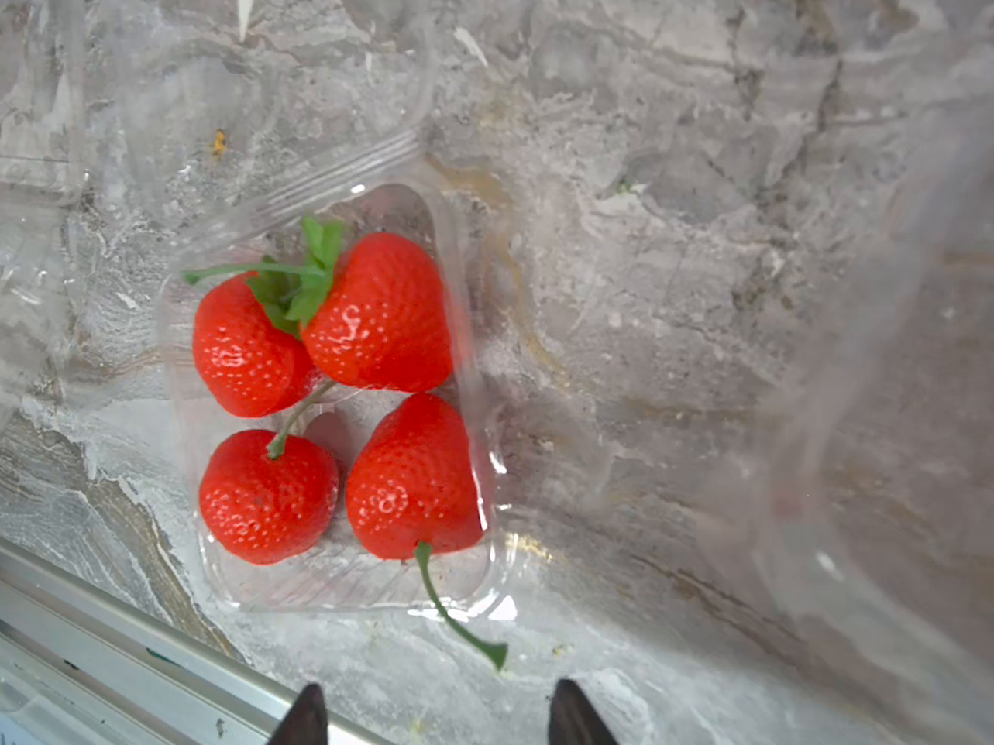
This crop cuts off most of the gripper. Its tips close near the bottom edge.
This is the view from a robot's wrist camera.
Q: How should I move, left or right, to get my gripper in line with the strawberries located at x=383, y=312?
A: Left
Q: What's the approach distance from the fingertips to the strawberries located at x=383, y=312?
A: Roughly 5.7 centimeters
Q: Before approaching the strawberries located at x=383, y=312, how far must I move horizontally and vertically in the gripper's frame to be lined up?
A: Left 1.5 centimeters and up 5.4 centimeters
